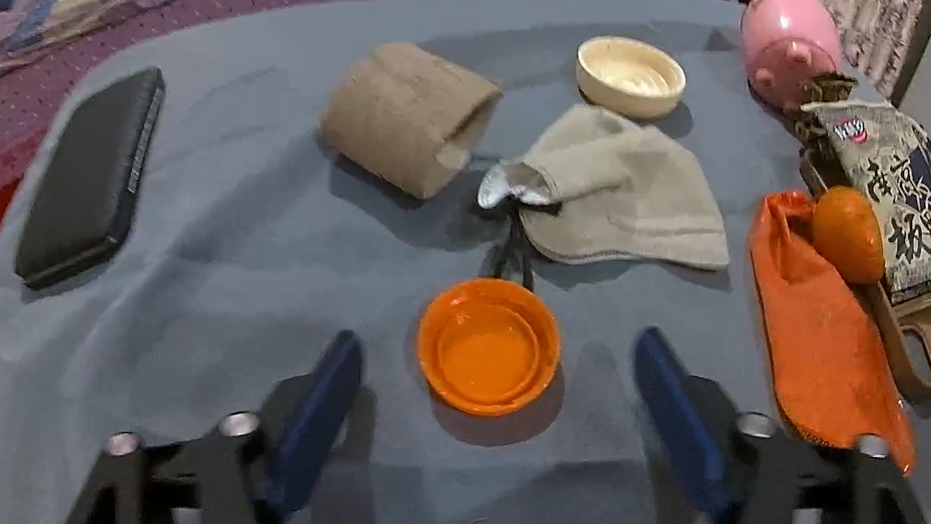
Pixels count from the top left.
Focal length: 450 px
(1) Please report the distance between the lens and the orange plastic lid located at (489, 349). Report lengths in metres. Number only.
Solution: 0.13
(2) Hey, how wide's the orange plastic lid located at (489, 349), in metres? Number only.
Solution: 0.04
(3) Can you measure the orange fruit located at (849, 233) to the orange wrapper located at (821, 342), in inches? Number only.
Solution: 2
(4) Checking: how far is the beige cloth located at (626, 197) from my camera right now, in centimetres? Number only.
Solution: 16
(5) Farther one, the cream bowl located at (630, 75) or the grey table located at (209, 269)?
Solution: cream bowl
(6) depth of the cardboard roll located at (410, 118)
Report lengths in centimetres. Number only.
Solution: 16
